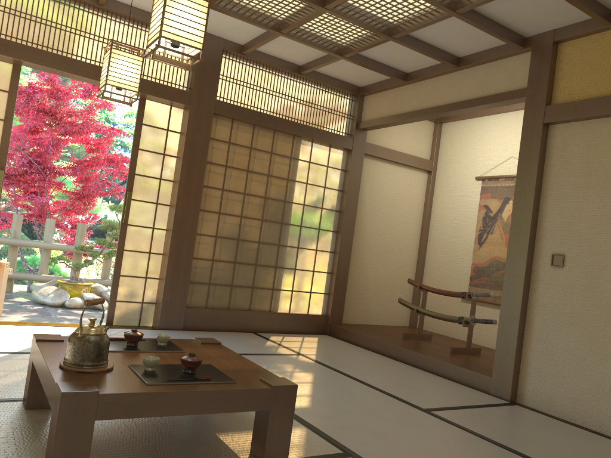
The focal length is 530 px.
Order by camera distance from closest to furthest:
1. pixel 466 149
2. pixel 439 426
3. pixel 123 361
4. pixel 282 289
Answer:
1. pixel 123 361
2. pixel 439 426
3. pixel 282 289
4. pixel 466 149

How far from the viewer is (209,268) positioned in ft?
18.1

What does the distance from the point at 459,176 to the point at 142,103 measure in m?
3.94

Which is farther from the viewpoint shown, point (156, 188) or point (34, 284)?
point (34, 284)

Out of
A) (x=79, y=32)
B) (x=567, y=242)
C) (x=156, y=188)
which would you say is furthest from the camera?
(x=156, y=188)

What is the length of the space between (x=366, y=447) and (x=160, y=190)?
11.5 ft

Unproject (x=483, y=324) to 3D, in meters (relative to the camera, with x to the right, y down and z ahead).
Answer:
(2.07, 1.12, 6.16)

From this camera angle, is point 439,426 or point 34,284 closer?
point 439,426

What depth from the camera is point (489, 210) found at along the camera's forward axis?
20.6 ft

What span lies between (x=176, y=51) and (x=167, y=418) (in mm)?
1844

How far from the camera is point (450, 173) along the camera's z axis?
6.90m

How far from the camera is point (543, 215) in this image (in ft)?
13.8

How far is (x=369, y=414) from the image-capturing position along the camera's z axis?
3.31 m

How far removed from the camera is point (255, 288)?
229 inches

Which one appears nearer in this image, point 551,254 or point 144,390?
point 144,390

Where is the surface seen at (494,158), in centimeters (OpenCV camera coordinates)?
(226, -85, 634)

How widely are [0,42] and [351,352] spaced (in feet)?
13.7

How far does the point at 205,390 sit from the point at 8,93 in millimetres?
3708

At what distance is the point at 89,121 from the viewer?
23.7ft

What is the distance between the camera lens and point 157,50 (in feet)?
8.74

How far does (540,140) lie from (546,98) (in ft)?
1.12

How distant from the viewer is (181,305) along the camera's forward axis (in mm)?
5281

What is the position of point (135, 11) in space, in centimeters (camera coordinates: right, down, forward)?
(-158, -203, 493)
